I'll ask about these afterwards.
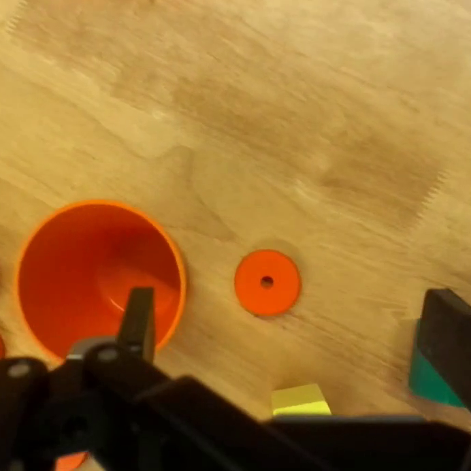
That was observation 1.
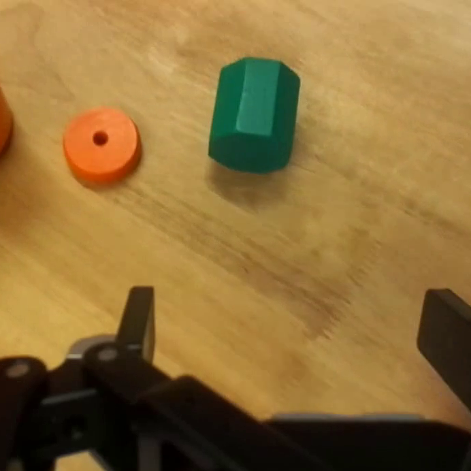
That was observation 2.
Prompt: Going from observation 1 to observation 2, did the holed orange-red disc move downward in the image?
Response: no

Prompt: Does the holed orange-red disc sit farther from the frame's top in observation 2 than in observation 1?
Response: no

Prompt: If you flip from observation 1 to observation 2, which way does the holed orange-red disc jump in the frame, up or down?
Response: up

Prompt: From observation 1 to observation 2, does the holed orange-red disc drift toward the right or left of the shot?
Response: left

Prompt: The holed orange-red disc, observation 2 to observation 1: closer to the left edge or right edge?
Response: right edge

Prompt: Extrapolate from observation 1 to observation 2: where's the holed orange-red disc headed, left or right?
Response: left

